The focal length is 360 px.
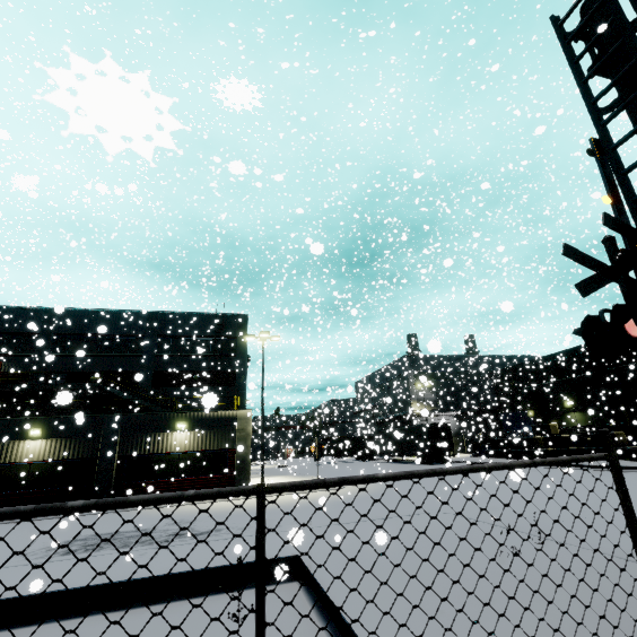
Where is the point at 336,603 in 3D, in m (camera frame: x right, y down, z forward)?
(0.26, 4.08, 5.25)

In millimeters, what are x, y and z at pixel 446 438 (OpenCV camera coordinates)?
(13757, 12826, 38221)

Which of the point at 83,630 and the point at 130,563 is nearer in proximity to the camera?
the point at 83,630

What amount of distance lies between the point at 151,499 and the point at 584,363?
4659 cm

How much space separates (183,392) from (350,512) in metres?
22.7

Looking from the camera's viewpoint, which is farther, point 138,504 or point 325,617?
point 325,617

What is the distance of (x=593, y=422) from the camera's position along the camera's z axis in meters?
28.8

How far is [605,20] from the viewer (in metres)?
5.67

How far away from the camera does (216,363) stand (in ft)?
112

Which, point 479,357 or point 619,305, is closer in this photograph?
point 619,305

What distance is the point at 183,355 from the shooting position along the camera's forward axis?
33.6 meters

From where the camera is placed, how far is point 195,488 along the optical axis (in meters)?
23.3

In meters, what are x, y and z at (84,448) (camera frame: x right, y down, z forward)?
(-14.12, 7.88, 22.70)

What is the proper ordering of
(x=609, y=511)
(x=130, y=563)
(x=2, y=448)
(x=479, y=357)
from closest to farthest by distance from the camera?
1. (x=130, y=563)
2. (x=609, y=511)
3. (x=2, y=448)
4. (x=479, y=357)

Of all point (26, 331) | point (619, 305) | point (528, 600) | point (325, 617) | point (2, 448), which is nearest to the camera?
point (528, 600)

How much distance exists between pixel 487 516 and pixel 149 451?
20089 mm

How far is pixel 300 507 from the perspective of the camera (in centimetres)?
1594

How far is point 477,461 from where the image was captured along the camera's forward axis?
108ft

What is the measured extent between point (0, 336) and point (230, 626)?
3525 centimetres

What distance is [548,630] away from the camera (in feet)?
13.3

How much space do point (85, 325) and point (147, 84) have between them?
124ft

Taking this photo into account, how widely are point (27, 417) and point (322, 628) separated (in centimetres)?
2743

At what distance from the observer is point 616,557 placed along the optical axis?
6118mm
